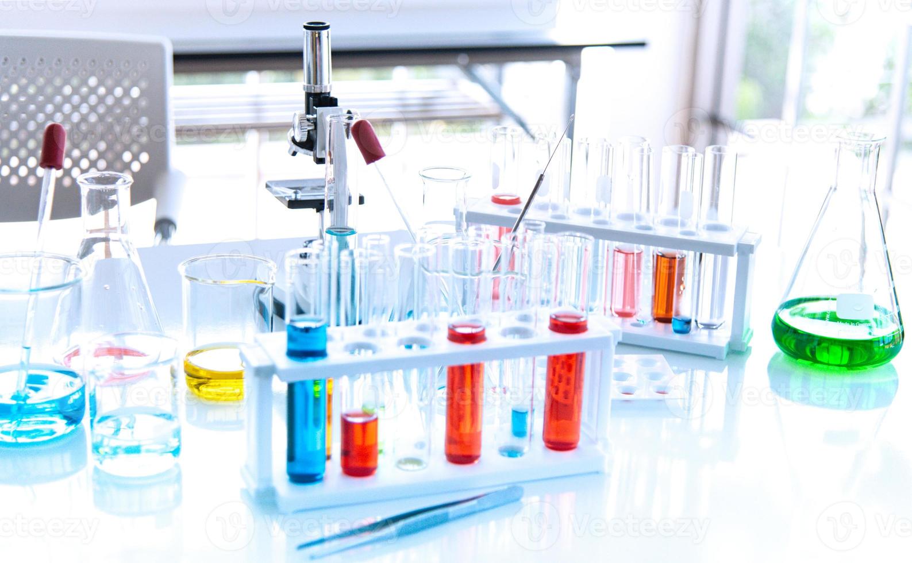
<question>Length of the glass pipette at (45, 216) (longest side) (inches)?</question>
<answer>It measures roughly 6.4 in.</answer>
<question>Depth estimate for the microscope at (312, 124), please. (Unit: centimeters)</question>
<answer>Close to 107.1 cm.</answer>
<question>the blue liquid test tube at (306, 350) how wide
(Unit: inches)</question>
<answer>Around 0.8 in, I'd say.</answer>
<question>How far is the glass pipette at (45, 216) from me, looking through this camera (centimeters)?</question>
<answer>Looks like 96.0 cm.</answer>
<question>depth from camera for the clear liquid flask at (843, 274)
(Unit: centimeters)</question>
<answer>I'd say 109.2 cm.</answer>
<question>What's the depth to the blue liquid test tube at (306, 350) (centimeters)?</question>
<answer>Around 86.8 cm.</answer>
